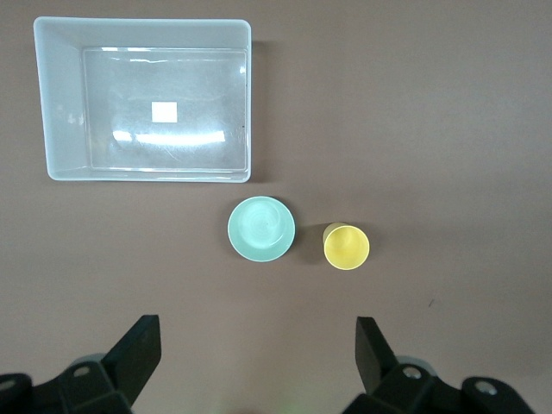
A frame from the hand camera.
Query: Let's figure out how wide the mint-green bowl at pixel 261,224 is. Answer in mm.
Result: 122
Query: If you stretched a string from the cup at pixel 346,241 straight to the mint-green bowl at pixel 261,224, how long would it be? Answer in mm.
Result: 161
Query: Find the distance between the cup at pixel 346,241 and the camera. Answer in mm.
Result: 621
